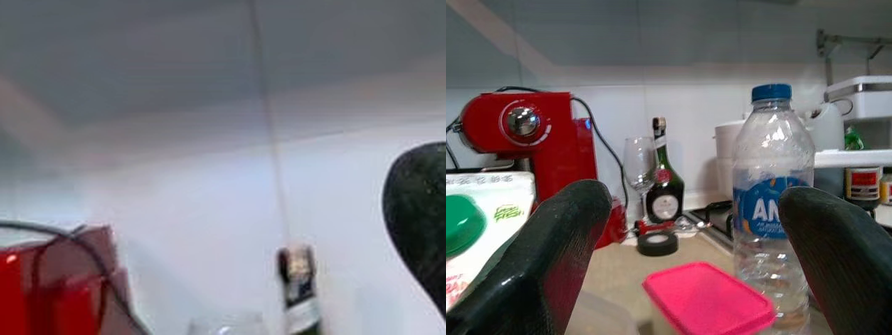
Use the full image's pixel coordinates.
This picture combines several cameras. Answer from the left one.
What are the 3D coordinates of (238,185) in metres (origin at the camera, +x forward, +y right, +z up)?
(0.661, 0.013, -0.017)

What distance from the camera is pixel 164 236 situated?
0.668m

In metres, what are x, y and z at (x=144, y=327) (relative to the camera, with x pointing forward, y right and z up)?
(0.662, -0.077, -0.153)

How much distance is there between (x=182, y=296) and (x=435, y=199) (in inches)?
22.94

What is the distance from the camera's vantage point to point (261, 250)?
2.138 ft

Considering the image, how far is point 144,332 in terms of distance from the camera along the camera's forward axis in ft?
2.022

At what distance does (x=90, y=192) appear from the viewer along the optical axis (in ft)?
2.255

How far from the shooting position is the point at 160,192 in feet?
2.209

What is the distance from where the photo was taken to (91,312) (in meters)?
0.527

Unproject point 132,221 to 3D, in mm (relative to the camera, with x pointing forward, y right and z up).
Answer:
(675, -91, -53)

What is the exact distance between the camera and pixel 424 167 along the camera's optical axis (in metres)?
0.097

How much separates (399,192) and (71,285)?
1.549 ft

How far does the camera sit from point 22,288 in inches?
19.05

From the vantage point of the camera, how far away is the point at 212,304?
2.152 ft
